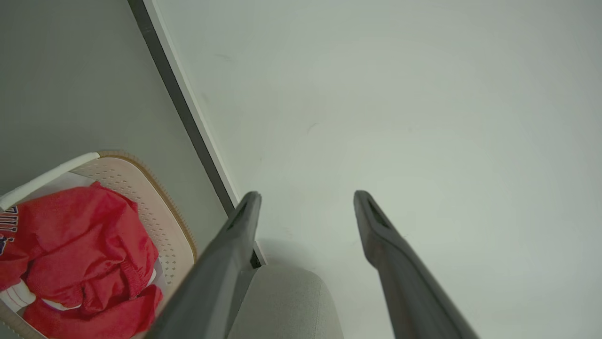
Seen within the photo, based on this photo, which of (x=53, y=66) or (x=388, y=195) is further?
(x=388, y=195)

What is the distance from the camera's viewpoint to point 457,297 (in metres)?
0.812

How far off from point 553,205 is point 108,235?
99.9cm

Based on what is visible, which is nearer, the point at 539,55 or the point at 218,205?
the point at 539,55

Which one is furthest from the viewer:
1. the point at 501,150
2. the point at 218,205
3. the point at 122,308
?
the point at 218,205

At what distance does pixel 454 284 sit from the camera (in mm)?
805

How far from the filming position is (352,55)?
19.98 inches

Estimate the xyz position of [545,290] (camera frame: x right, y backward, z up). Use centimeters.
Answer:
(83.8, -73.5, -38.1)

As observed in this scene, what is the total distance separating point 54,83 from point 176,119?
27.7 centimetres

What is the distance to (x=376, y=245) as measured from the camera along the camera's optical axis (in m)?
0.081

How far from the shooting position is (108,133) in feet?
1.510

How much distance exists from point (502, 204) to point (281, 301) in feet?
2.206

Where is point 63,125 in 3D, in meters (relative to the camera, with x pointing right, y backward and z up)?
(-0.417, -0.383, 0.096)

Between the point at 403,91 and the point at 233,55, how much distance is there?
0.412 metres

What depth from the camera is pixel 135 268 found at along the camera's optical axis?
1.154ft

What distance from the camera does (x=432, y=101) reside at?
52.7 cm

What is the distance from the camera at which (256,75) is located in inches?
22.25

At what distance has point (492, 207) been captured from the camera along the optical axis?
63.2cm

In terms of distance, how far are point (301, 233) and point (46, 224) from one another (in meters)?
0.645

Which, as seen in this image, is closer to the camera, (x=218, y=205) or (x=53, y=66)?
(x=53, y=66)

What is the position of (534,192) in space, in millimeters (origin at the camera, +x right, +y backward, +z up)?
(623, -586, -34)

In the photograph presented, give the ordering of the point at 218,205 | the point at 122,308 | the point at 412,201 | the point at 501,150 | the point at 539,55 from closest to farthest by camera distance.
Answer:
the point at 122,308 → the point at 539,55 → the point at 501,150 → the point at 412,201 → the point at 218,205

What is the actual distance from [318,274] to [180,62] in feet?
2.759
